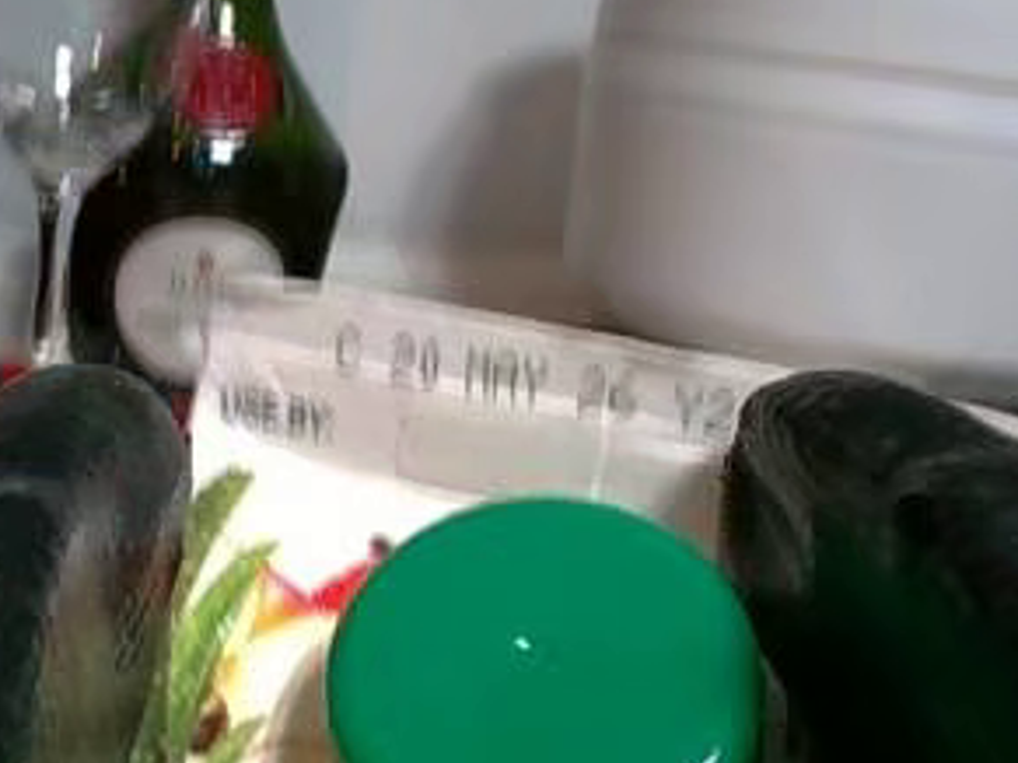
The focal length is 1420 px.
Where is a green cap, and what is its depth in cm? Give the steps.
Position in the image: (543, 719)
Endpoints: (330, 731), (764, 731)
Apparent size = 764 - 330 = 434 px
True size ≈ 2.5 cm
Depth = focal length × true size / apparent size = 1420 × 2.5 / 434 = 8.2 cm
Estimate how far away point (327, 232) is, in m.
0.500
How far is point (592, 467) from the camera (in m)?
0.113
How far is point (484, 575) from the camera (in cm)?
9.2
